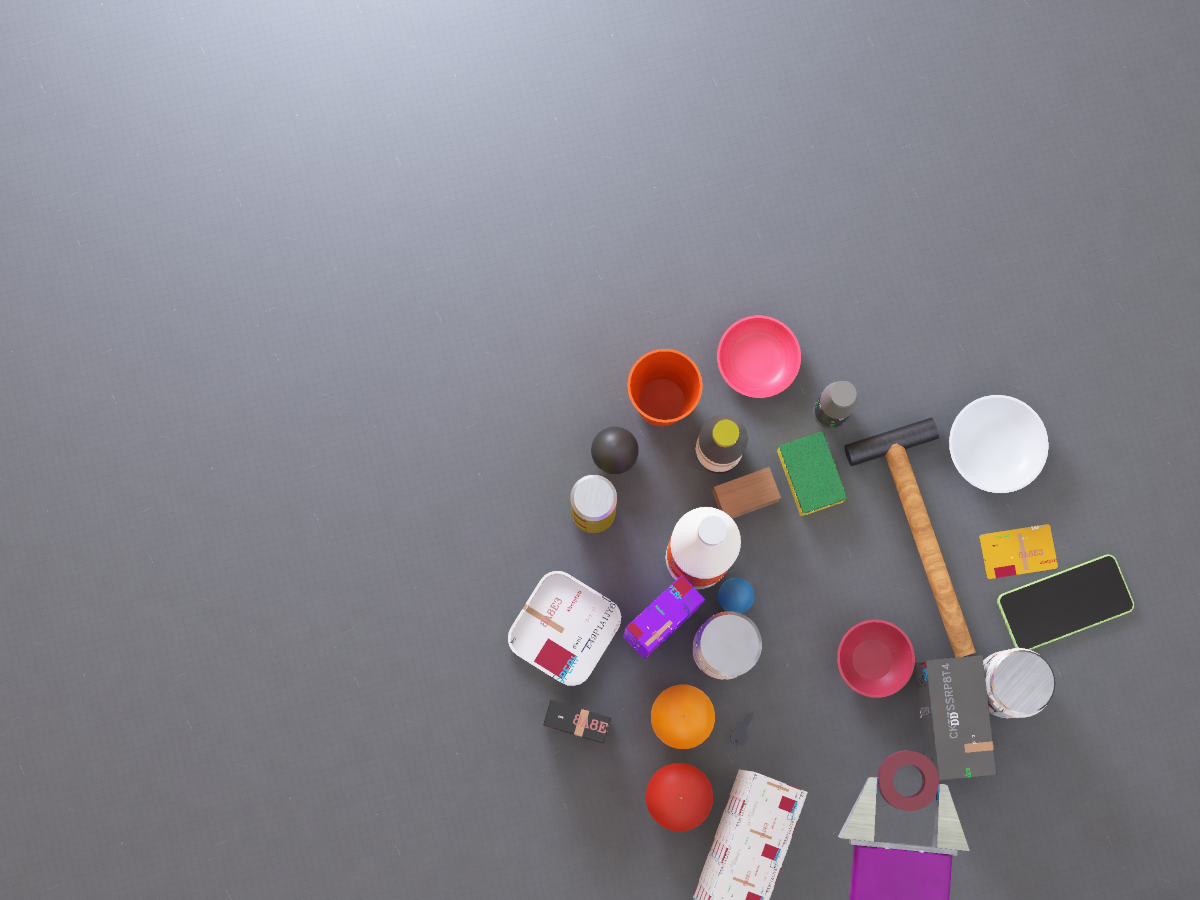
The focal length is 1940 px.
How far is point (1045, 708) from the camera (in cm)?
228.7
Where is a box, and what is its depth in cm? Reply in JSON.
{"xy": [663, 617], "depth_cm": 212.1}
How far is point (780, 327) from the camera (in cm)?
233.6
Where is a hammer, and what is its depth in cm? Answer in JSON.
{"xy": [918, 518], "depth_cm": 229.5}
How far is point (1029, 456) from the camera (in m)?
2.322
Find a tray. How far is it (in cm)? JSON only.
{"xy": [564, 628], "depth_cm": 229.7}
